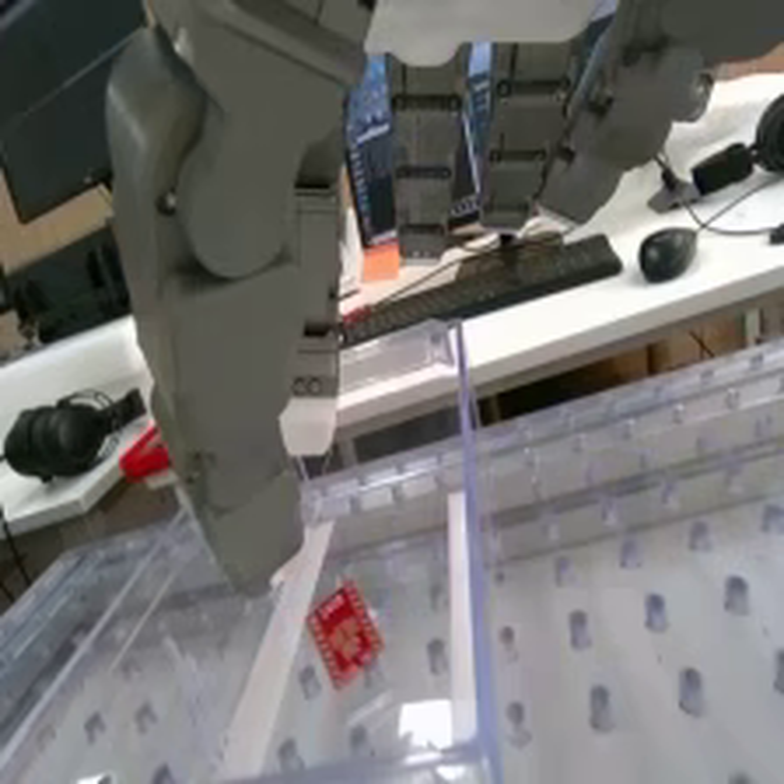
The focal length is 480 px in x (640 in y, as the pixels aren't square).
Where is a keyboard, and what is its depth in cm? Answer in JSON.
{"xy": [523, 274], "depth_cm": 75.9}
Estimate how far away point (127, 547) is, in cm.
31.3
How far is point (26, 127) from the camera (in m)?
1.116
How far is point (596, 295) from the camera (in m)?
0.623
